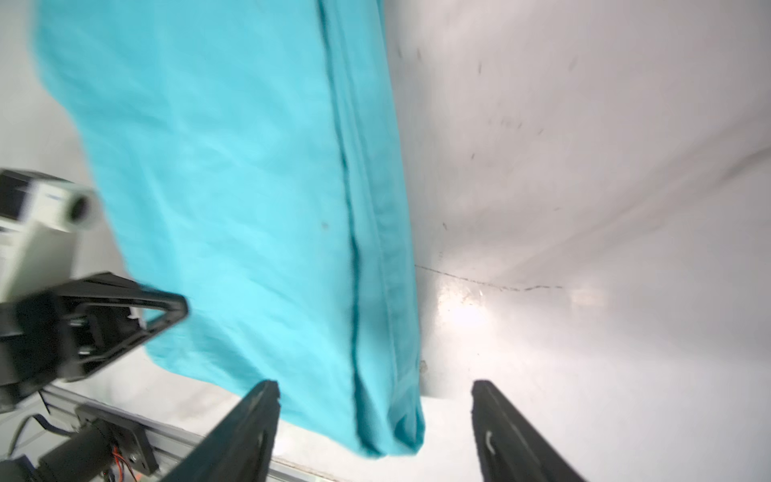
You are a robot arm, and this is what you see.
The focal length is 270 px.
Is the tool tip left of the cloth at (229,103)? no
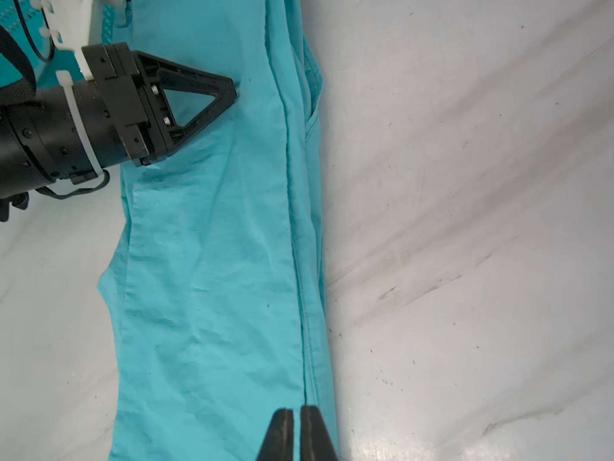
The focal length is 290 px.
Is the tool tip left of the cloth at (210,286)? no
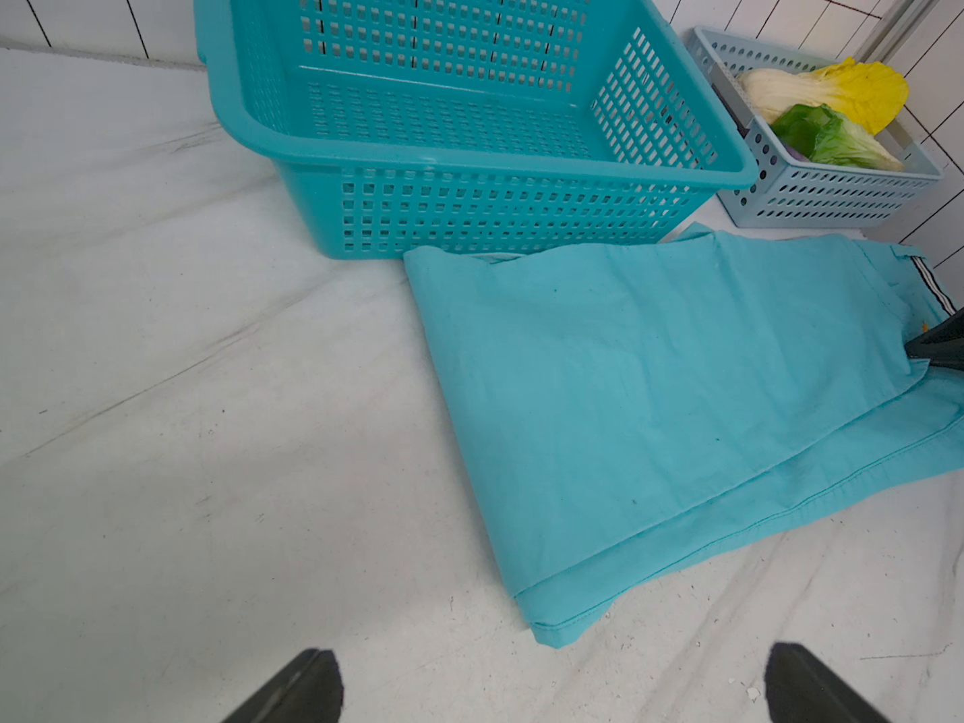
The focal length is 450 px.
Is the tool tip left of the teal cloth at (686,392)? yes
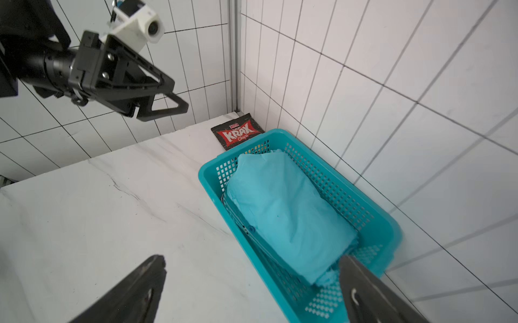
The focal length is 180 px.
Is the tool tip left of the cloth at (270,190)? yes
